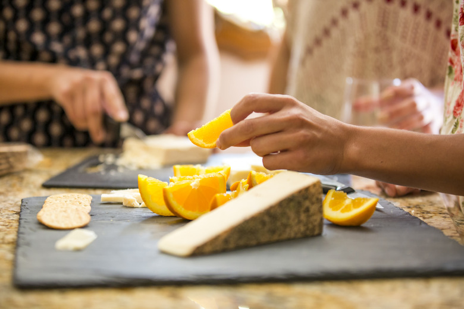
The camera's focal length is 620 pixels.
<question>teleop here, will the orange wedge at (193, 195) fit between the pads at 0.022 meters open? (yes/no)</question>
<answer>no</answer>
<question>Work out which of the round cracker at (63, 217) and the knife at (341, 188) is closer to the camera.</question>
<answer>the round cracker</answer>
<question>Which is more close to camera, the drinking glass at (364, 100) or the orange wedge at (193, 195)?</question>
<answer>the orange wedge</answer>
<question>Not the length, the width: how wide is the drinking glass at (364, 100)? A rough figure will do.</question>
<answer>roughly 0.09 meters</answer>
